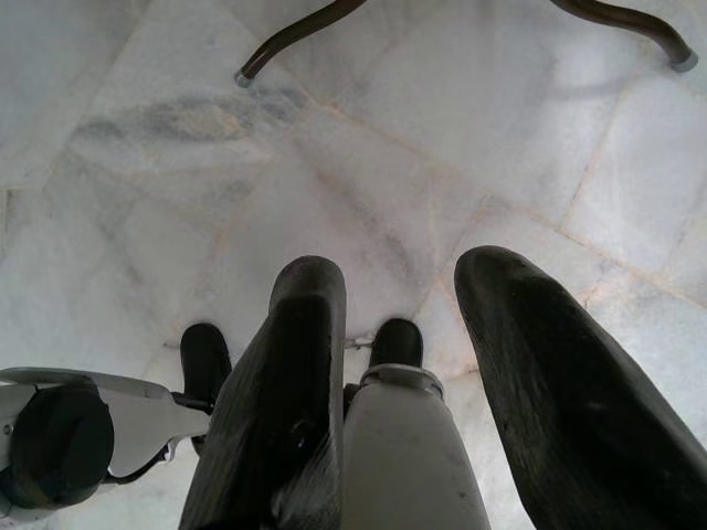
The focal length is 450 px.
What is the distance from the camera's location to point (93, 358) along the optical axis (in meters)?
0.691

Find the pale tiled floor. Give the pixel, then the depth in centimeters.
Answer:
(134,166), 70.3 centimeters

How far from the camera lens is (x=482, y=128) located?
0.638 meters

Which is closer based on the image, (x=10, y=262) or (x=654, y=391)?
(x=654, y=391)

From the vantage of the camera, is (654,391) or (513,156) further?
(513,156)

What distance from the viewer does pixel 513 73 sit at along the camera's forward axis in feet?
2.090

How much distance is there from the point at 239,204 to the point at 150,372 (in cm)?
28.8

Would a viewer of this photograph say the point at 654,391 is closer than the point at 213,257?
Yes

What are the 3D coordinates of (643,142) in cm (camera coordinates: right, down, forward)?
(39.9, -16.6, 61.1)

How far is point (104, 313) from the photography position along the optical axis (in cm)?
69.3

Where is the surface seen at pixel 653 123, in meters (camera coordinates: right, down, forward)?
(0.413, -0.193, 0.611)

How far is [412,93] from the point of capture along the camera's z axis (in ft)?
2.143

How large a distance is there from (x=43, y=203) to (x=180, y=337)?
32.3 centimetres

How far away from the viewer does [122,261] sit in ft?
2.279

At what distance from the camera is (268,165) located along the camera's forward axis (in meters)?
0.674

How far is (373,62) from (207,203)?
329 millimetres

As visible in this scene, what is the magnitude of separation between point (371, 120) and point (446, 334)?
0.328 m

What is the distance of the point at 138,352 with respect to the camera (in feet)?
2.238
